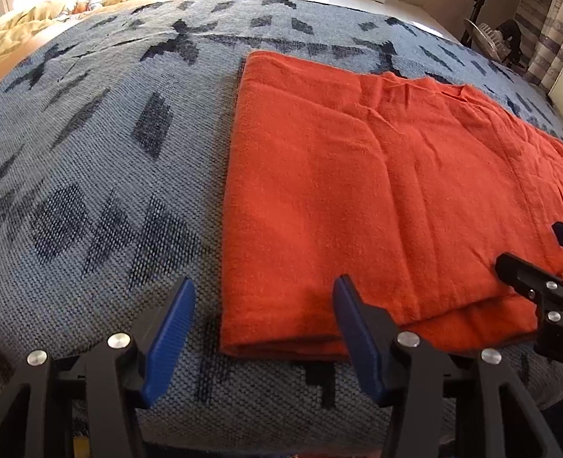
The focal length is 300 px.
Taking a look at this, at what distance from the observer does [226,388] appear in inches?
4.27

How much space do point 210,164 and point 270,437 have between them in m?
0.151

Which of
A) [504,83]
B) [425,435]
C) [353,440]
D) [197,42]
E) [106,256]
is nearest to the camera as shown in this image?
[425,435]

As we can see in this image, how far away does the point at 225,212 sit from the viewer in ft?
0.472

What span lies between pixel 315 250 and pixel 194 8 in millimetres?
415

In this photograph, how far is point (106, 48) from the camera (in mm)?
272

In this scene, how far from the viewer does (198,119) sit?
194 millimetres

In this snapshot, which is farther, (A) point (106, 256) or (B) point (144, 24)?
(B) point (144, 24)

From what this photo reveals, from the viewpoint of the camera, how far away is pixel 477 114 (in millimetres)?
223

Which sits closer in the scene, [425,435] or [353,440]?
[425,435]

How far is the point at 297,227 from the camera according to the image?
0.488 feet

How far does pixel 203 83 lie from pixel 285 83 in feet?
0.238

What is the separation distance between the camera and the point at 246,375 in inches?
4.46

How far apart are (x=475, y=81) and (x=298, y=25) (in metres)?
0.276

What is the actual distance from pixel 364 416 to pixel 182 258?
0.371ft

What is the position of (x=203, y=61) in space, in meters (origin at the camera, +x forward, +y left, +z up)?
(0.242, 0.072, 0.157)

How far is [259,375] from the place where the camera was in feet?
0.375

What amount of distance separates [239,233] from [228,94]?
0.136 metres

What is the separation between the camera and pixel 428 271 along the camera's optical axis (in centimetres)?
14.2

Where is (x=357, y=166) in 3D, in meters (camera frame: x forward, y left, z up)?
(0.173, -0.046, 0.037)

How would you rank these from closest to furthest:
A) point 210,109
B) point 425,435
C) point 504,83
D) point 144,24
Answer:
point 425,435
point 210,109
point 144,24
point 504,83

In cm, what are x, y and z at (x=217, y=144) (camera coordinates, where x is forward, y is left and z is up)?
(18.3, 4.1, 5.4)

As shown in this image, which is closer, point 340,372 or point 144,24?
point 340,372
